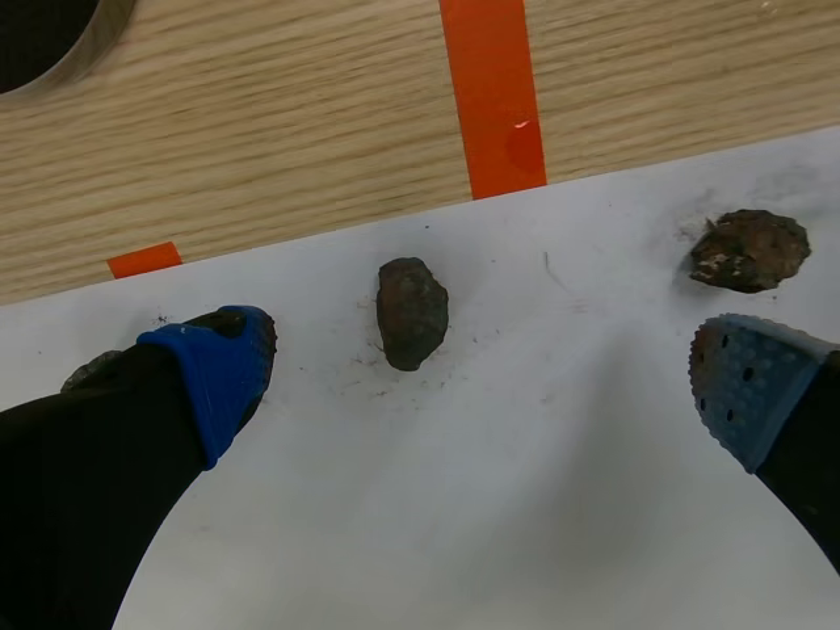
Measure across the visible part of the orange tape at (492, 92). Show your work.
Actual span: about 2.0 cm
Edge pixels: (456, 100), (535, 89)
Span in pixels = sqrt((535 - 456)^2 + (100 - 89)^2) = 80 px
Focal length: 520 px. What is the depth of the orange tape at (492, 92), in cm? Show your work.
Depth = focal length * actual span / span in pixels = 520 * 2.0 / 80 = 13.0 cm
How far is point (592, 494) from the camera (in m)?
0.172
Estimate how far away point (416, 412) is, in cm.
16.0
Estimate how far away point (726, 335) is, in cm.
9.7
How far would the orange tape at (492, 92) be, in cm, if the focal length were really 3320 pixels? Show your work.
Depth = focal length * actual span / span in pixels = 3320 * 2.0 / 80 = 83.0 cm
